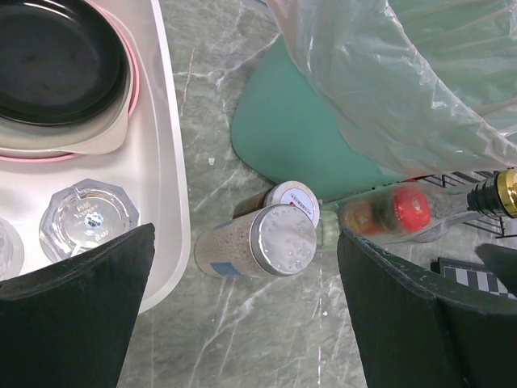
The black dish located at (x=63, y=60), left of the hand or right of it?
Answer:
left
How far from the camera would you say the black dish is?
Answer:
0.308 m
